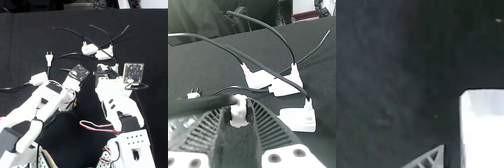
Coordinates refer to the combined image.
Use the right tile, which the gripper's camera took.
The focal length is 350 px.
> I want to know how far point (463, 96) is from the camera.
0.12 metres
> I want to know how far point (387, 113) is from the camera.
0.13 metres
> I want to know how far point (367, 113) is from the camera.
0.14 metres
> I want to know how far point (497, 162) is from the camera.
0.10 metres
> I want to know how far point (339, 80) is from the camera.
0.14 metres
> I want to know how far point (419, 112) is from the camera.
0.13 metres
